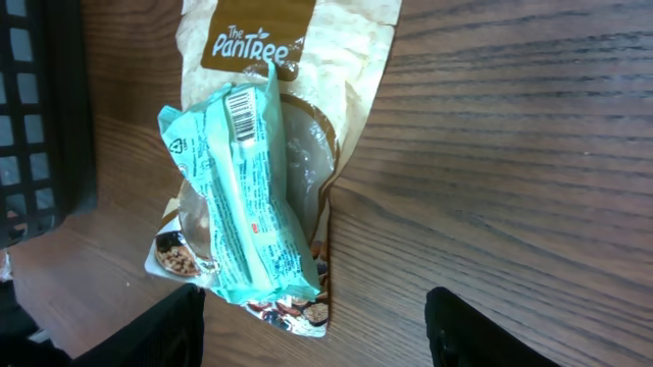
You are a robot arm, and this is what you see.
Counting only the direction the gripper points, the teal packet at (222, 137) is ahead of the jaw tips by 0.093 metres.
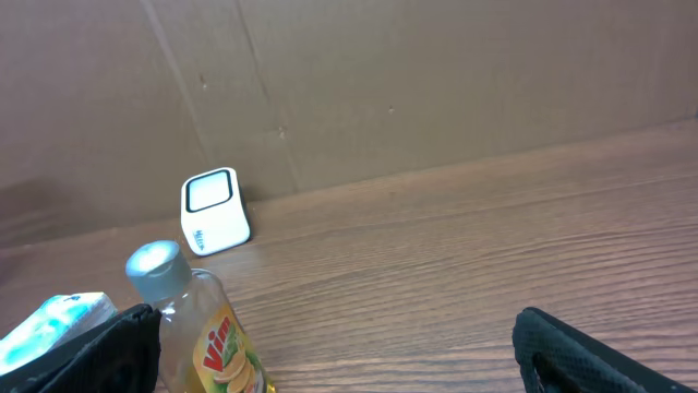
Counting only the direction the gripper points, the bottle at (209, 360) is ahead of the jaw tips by 0.085 metres.
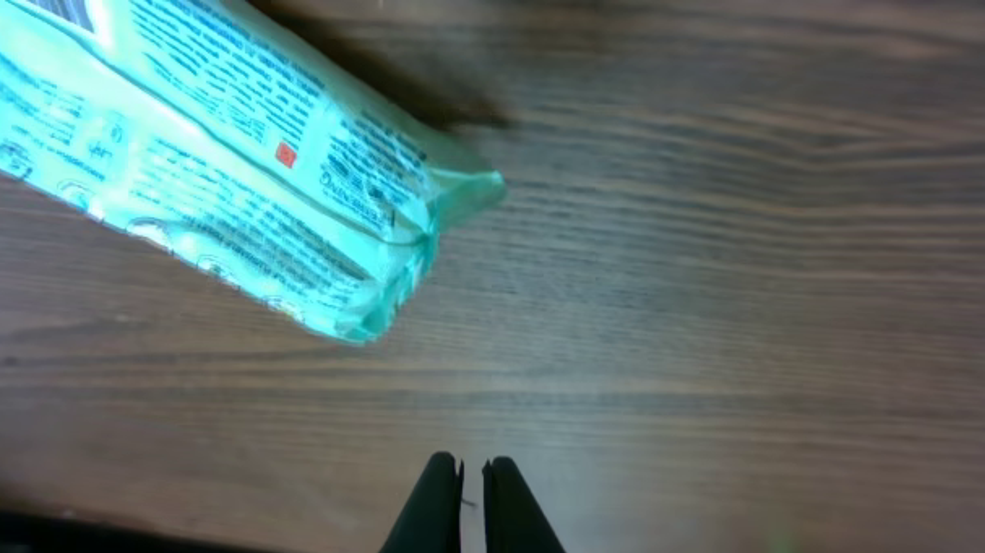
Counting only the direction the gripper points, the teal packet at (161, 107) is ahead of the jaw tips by 0.051 metres.
